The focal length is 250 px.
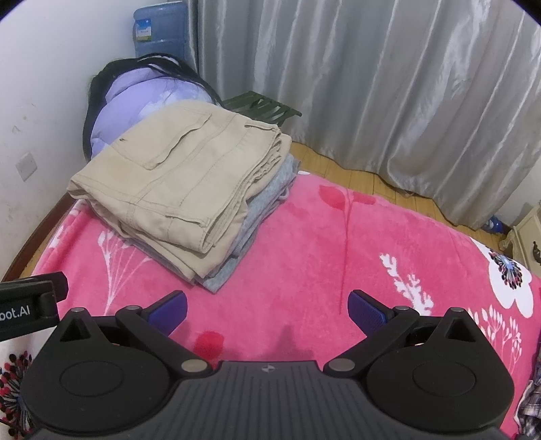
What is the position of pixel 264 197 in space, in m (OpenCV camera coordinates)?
(-0.007, -0.043, 0.313)

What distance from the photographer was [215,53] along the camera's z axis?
3.067ft

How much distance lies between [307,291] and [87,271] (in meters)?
0.29

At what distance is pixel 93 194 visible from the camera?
25.1 cm

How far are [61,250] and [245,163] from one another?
0.29 m

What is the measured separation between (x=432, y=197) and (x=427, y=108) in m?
0.50

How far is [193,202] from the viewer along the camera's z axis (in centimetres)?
25.3

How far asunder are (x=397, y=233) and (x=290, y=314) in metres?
0.22

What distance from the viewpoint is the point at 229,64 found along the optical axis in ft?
3.22

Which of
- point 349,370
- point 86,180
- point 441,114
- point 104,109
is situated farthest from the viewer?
point 441,114

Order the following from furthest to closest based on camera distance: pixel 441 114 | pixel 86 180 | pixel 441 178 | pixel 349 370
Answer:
pixel 441 178 → pixel 441 114 → pixel 86 180 → pixel 349 370

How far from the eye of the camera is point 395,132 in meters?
0.98

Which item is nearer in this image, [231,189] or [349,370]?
[349,370]

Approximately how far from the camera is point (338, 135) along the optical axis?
3.611 feet

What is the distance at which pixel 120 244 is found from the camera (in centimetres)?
30.3

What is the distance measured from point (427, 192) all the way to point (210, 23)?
1353 mm

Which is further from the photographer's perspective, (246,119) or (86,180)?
(246,119)

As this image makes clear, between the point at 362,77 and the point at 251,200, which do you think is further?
the point at 362,77

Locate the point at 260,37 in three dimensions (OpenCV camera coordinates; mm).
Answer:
(-42, -810, 813)

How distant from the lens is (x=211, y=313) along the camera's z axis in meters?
0.27

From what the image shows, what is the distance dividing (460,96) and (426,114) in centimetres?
19.4

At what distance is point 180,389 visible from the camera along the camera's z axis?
0.155ft

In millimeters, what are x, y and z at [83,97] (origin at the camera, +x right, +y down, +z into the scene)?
(-732, -525, 664)
